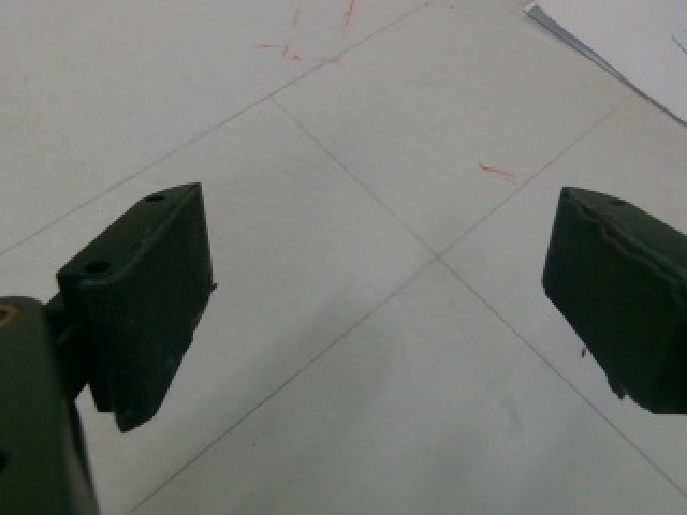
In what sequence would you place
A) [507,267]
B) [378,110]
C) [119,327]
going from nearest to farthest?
1. [119,327]
2. [507,267]
3. [378,110]

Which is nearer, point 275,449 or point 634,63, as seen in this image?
point 275,449

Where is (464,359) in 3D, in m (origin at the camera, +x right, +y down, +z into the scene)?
(0.035, 0.030, 0.135)

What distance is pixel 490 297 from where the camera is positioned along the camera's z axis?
0.144 meters

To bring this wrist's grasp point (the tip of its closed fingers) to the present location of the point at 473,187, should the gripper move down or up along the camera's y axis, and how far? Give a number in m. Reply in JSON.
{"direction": "up", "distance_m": 0.020}

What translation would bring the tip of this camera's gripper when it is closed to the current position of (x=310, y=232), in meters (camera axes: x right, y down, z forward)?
(-0.017, -0.004, 0.047)

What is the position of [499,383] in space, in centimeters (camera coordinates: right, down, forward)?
(4.4, 3.6, 13.2)

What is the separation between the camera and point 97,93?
182mm

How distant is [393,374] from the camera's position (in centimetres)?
13.3

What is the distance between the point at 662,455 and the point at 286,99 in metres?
0.167

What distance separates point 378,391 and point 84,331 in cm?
8.1

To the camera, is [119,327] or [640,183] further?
[640,183]

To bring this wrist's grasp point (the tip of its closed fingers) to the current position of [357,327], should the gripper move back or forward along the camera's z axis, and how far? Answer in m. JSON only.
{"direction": "forward", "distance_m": 0.032}

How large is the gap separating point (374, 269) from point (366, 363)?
0.100 ft

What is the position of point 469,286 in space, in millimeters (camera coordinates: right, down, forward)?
(39, 9, 146)

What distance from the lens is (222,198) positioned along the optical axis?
0.525ft

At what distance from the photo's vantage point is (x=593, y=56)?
7.43 inches

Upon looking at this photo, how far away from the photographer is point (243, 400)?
13.0cm

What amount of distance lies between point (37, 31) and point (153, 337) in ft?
0.611

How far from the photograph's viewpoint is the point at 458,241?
153mm

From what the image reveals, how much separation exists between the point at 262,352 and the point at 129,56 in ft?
0.455

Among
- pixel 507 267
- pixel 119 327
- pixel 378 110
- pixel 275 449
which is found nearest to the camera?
pixel 119 327

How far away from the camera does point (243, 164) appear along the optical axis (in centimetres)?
16.7

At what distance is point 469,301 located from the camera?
0.144 metres

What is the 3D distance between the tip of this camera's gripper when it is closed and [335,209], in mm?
53

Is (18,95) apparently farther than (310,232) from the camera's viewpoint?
Yes

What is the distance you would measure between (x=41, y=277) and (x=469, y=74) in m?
0.171
